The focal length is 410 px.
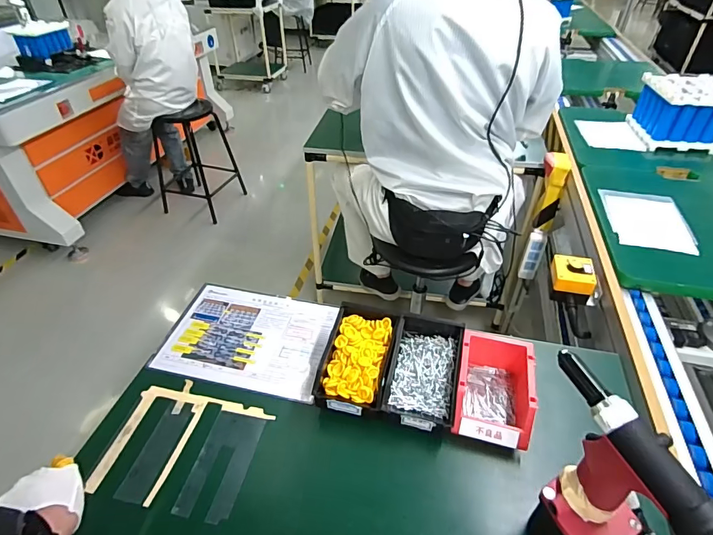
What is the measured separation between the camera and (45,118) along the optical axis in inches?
71.55

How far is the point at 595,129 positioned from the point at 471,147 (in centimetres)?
64.3

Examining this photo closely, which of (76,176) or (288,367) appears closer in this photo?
(288,367)

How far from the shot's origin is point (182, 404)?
25.73 inches

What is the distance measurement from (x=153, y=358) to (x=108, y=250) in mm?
1775

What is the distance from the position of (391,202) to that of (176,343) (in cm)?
66.1

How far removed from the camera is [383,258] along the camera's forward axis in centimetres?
124.6

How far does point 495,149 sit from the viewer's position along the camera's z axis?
1.028 metres

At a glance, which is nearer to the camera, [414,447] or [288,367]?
[414,447]

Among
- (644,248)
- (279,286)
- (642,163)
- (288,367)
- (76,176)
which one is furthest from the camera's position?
(279,286)

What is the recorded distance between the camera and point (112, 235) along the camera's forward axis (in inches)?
88.60

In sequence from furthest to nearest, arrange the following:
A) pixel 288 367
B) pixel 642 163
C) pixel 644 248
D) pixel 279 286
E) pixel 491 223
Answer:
1. pixel 279 286
2. pixel 642 163
3. pixel 491 223
4. pixel 644 248
5. pixel 288 367

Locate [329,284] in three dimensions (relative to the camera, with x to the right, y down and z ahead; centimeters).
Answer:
(-11.3, 7.2, 174.6)

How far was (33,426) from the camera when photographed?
1.658m

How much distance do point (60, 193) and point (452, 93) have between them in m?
2.103

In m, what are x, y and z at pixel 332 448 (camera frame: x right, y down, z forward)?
(-0.036, 0.263, 0.603)

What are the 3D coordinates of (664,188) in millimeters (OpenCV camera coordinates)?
(879, -227, 1206)

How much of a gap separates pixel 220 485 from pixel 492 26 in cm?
94.6

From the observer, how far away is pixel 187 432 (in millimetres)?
621

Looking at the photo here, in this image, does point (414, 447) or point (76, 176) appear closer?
point (414, 447)

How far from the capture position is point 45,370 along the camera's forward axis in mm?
1798

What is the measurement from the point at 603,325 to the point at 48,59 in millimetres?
2600

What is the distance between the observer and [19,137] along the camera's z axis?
5.737 ft
